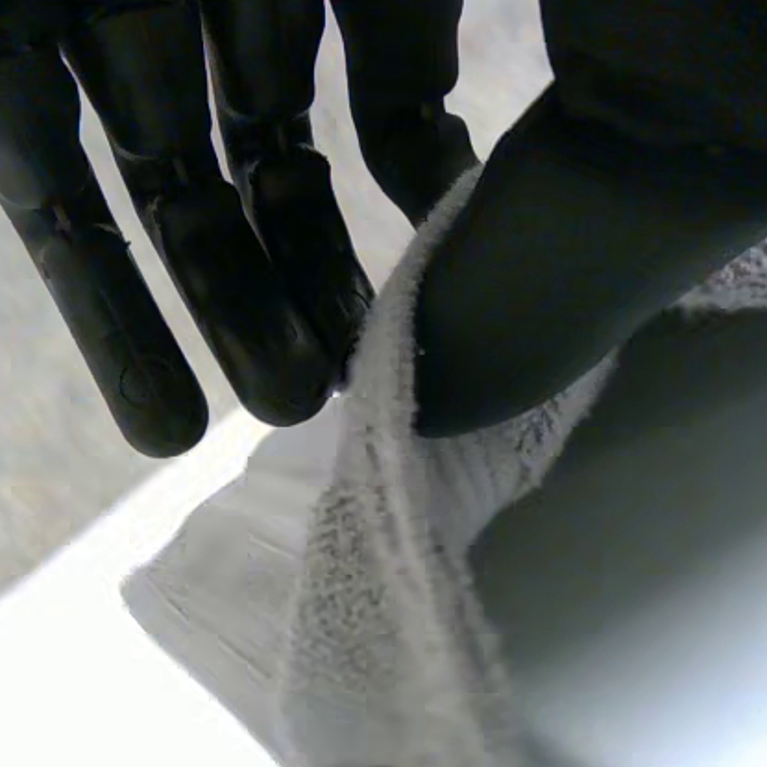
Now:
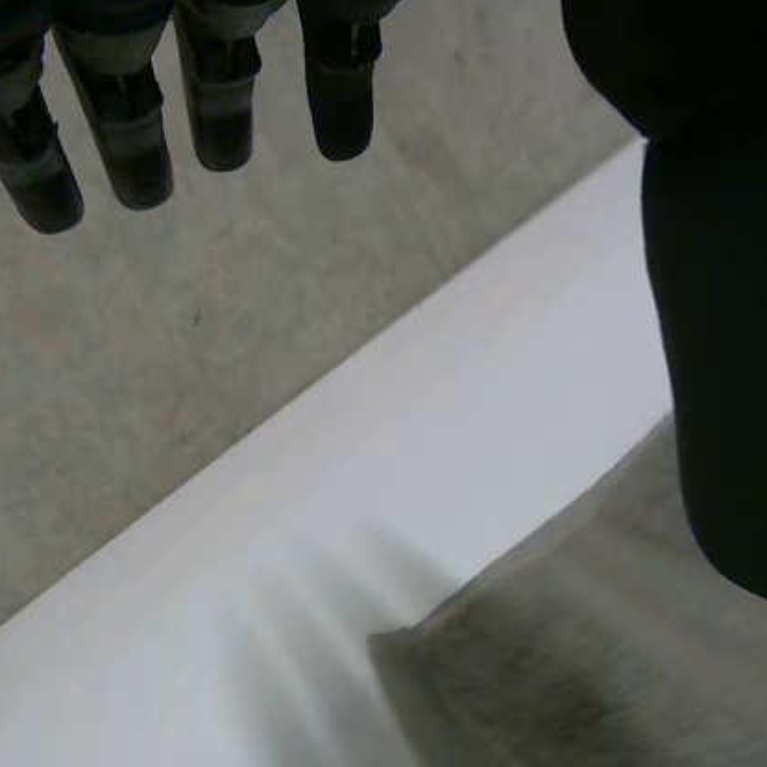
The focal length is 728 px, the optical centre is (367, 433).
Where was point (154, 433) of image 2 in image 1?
[26, 504]
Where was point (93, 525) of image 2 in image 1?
out of view
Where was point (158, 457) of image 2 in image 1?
[30, 528]
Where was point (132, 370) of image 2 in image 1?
[2, 444]
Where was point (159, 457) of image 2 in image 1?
[32, 528]
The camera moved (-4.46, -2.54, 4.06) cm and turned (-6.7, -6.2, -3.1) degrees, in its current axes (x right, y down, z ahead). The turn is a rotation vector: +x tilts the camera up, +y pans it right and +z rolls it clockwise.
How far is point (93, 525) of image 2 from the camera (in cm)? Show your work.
Match in image 1: out of view, so can't triangulate
Depth by eye: about 57.0 cm
